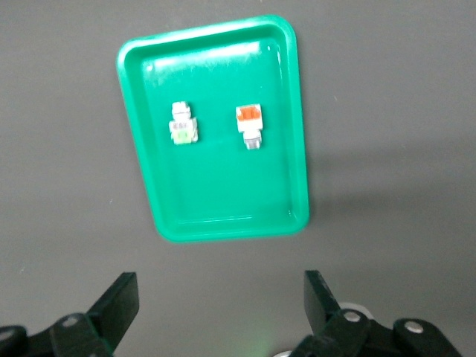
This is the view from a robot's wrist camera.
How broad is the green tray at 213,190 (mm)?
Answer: 263 mm
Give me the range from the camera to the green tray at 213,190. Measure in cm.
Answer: 50.3 cm
